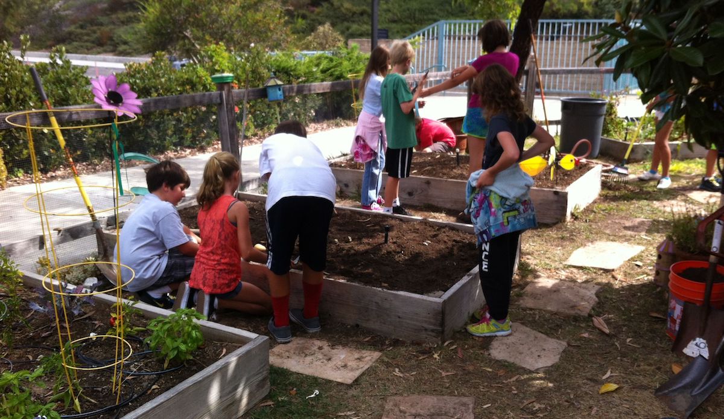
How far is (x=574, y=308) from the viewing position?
12.6 ft

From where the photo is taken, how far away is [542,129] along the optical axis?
3.64 m

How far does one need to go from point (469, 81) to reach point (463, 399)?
623 centimetres

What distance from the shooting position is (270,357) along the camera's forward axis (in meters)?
3.30

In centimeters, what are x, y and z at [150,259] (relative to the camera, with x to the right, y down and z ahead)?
(-136, 32, 384)

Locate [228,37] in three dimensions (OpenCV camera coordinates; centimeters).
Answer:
(-398, -513, 1783)

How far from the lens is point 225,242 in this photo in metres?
3.52

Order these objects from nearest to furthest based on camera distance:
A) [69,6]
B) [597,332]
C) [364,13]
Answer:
[597,332] < [364,13] < [69,6]

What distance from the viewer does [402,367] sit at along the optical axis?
317 cm

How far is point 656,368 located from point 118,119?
4.46 metres

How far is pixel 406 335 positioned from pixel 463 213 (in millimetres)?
2263

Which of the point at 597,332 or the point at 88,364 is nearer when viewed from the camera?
the point at 88,364

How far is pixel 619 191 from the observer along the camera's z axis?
653cm

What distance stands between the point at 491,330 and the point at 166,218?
7.00 feet

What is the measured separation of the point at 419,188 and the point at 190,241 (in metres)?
2.83

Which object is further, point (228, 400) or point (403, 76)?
point (403, 76)

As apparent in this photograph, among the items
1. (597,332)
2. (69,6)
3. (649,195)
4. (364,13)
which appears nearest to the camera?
(597,332)

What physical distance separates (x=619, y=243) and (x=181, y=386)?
12.8 ft

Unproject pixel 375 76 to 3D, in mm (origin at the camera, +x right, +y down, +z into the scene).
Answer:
(121, -1179, 5332)

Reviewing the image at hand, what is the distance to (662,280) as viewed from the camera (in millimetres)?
3957

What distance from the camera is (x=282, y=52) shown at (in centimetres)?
1152

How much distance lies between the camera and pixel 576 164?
658 cm
